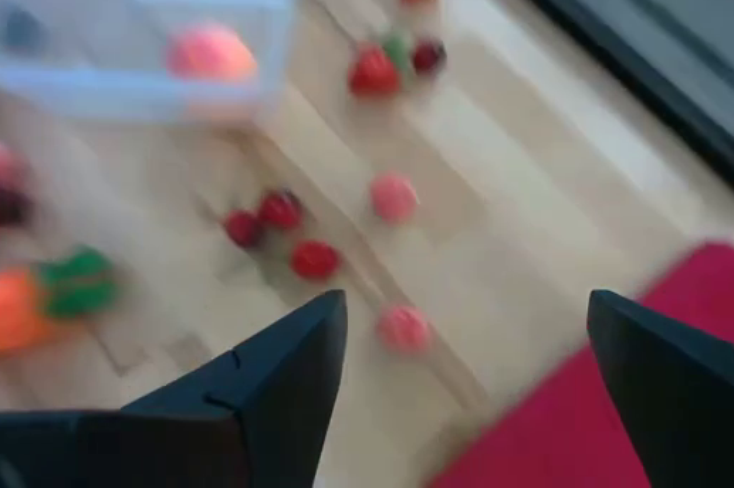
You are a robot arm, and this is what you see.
Reading the image line by line, starting at the top like a page of text, which of the small red cherry near (314, 258) or the red toy strawberry near (374, 78) comes later? Answer: the small red cherry
As the wrist camera sees it, which direction, right or left, takes the gripper away from contact with the red toy strawberry near (374, 78)? Answer: right
